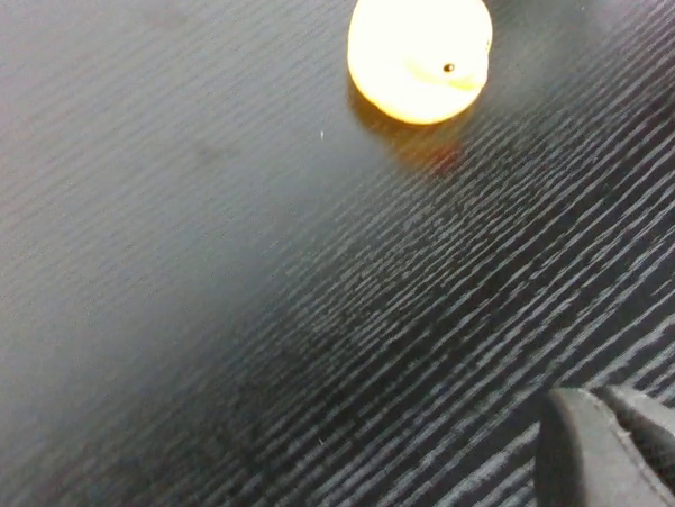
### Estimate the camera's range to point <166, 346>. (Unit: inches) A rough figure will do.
8

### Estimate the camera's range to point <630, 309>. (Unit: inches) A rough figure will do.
9

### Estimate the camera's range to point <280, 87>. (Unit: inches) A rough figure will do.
10

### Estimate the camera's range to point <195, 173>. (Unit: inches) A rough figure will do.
9

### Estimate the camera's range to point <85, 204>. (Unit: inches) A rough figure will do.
9

